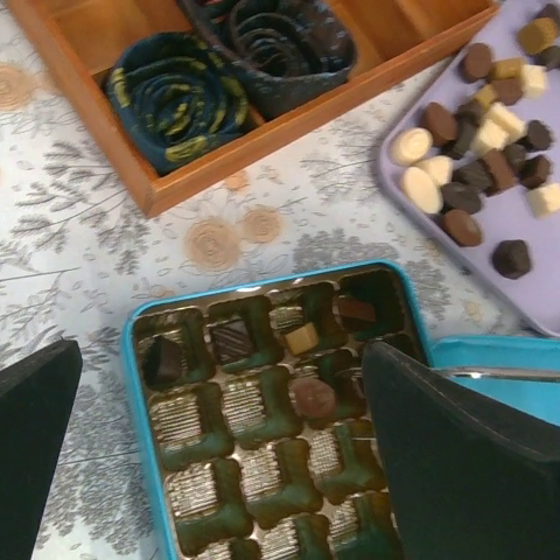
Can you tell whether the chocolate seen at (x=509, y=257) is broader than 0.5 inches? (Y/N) Y.
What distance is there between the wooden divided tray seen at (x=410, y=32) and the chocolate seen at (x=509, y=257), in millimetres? Close to 195 millimetres.
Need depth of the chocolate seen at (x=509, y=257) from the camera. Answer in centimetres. It's 39 centimetres away.
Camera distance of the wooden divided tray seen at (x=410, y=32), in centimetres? Its depth is about 39 centimetres.
